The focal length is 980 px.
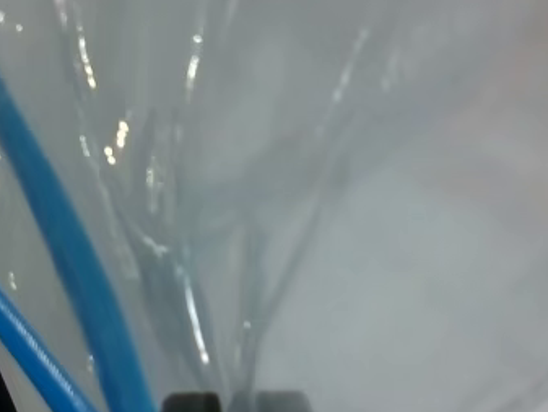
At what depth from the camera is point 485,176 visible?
194 millimetres

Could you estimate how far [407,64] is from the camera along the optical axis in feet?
0.695

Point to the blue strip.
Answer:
[54,209]

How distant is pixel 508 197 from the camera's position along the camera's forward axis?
189 millimetres

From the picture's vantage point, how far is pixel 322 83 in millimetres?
236

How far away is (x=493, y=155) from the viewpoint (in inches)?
7.58

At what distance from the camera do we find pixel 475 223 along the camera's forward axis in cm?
19.6

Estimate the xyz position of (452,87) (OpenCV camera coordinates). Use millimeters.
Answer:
(36, -24, 202)

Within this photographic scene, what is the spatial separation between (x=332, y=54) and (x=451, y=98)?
0.132 feet

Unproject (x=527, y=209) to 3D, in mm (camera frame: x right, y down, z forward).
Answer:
(47, 1, 186)

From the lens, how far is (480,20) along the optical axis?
19.6 centimetres

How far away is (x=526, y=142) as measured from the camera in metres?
0.187
